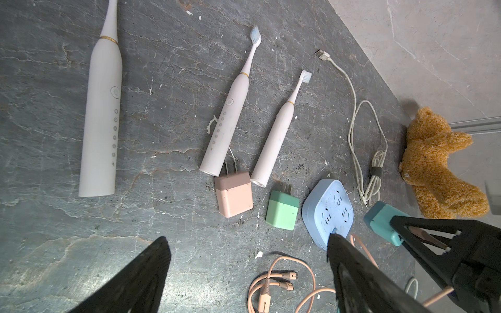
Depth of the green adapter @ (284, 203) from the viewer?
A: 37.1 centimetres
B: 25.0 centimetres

B

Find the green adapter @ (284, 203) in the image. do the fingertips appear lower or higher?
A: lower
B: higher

A

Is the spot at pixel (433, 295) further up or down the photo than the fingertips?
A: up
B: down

B

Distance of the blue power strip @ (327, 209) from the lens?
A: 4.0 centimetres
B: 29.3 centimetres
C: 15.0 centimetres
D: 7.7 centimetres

B

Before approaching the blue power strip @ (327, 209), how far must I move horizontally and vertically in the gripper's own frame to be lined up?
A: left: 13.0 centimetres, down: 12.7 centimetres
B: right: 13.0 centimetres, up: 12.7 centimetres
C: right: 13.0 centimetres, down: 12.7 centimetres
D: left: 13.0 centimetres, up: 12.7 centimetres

C

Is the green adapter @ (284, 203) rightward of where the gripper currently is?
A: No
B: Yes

B

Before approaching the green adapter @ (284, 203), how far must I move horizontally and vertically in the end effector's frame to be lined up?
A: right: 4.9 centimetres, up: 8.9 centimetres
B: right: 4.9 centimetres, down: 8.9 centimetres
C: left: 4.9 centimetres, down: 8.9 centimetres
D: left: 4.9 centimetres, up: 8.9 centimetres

B

